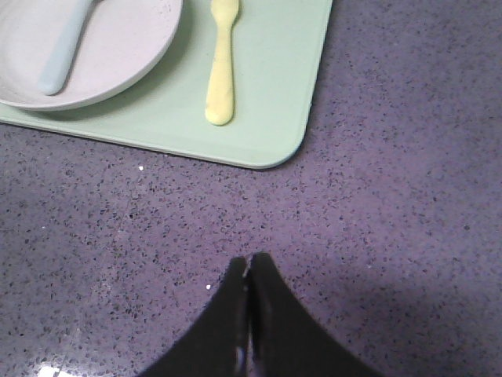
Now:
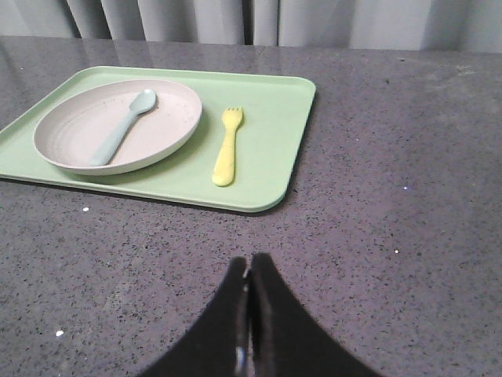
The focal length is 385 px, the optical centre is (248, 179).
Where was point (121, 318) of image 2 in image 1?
[112, 315]
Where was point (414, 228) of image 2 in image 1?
[463, 190]
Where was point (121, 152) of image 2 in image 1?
[79, 70]
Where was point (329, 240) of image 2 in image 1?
[357, 207]
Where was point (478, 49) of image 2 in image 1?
out of view
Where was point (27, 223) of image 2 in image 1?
out of view
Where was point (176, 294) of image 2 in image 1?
[175, 283]
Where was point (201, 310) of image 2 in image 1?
[203, 306]
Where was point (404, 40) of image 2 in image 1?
out of view
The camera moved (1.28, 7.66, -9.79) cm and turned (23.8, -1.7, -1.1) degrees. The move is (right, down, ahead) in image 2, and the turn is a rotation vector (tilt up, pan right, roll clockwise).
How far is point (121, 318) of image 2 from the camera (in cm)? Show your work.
In image 1: (112, 315)
Lens distortion: small
With the camera's turn undone = (112, 315) rotated by (-23.8, 1.7, 1.1) degrees = (83, 534)
Disparity in y = 534 − 318 = 216 px
Pixels from centre = 534 − 179 = 355 px
Depth = (focal length × move down − pixels from centre × move ahead) ÷ disparity = (385 × 7.66 − 355 × (-9.79)) ÷ 216 = (2949.1 − (-3475.45)) ÷ 216 = 6424.55 ÷ 216 = 29.7 cm
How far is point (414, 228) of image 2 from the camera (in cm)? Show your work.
In image 1: (463, 190)
Lens distortion: small
With the camera's turn undone = (463, 190) rotated by (-23.8, 1.7, 1.1) degrees = (501, 369)
Disparity in y = 369 − 228 = 141 px
Pixels from centre = 369 − 179 = 190 px
Depth = (focal length × move down − pixels from centre × move ahead) ÷ disparity = (385 × 7.66 − 190 × (-9.79)) ÷ 141 = (2949.1 − (-1860.1)) ÷ 141 = 4809.2 ÷ 141 = 34.1 cm
